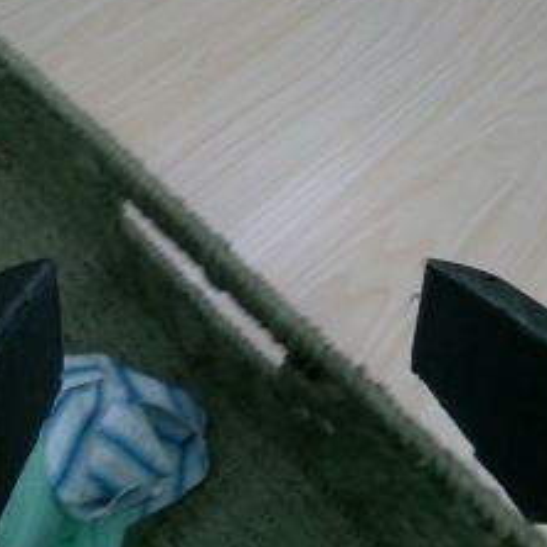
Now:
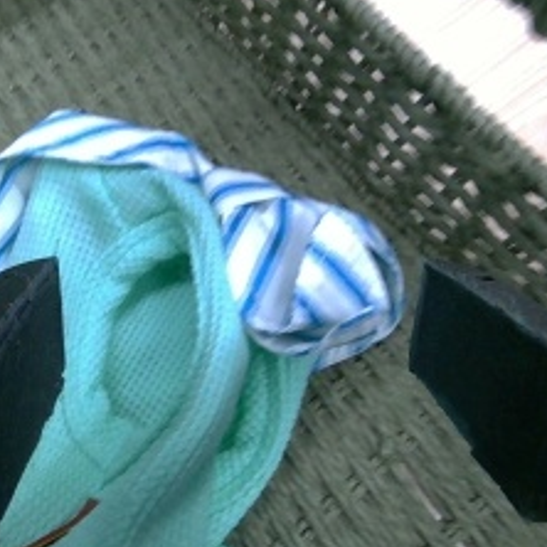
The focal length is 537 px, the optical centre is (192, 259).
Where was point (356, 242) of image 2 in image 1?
[143, 422]
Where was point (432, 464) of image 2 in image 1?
out of view
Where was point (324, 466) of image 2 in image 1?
out of view
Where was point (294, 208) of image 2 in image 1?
[107, 389]
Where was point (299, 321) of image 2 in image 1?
[92, 493]
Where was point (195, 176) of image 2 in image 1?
hidden
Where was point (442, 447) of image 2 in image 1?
out of view
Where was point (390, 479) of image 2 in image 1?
out of view
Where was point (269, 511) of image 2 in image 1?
out of view
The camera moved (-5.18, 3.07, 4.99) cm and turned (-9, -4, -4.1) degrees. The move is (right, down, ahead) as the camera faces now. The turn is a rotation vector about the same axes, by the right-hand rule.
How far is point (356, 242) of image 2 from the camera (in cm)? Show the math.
Same point in image 1: (143, 422)
Lens distortion: small
Without the rotation = (143, 422) rotated by (9, 4, 4.1) degrees = (174, 330)
Disparity in x = 174 - 356 = -182 px
Pixels from centre = 174 - 192 = -18 px
Depth = (focal length * move right - pixels from centre * move ahead) / disparity = (537 * (-5.18) - (-18) * 4.99) / (-182) = (-2781.66 - (-89.82)) / (-182) = -2691.84 / (-182) = 14.8 cm
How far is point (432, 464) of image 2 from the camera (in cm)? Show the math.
Same point in image 1: out of view, so can't triangulate
Depth by eye ~ 17.2 cm
